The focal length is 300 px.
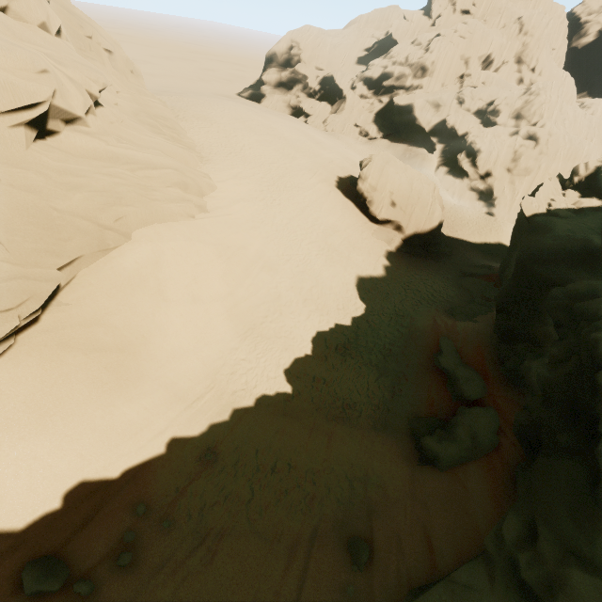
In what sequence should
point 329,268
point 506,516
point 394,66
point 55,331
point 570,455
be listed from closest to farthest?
point 506,516
point 570,455
point 55,331
point 329,268
point 394,66

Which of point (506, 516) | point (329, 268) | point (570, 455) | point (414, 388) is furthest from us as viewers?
point (329, 268)

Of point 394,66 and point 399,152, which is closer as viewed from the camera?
point 399,152

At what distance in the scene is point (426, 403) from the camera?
1448cm

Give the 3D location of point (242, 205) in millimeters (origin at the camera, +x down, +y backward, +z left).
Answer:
(-6780, -21375, 4175)

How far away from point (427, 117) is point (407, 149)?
5858 mm

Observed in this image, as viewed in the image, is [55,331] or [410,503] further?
[410,503]

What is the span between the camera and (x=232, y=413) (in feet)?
38.1

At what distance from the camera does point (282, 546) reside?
27.5ft

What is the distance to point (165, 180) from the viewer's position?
634 inches

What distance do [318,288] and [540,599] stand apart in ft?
50.4

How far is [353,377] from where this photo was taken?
15242 millimetres

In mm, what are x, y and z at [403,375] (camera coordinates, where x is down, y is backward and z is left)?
(3961, -15945, -5406)

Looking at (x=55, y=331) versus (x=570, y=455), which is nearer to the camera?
(x=570, y=455)

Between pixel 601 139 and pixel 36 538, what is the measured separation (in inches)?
2915

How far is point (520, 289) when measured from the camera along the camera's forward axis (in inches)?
586

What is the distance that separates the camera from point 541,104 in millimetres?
40312

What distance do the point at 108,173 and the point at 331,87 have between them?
211ft

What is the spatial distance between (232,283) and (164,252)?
3.94 meters

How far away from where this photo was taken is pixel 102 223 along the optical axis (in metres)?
11.7

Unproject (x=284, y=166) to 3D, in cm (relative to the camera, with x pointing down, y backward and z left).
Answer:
(-1261, -2812, 154)

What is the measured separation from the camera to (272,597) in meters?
7.21

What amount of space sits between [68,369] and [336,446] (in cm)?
941
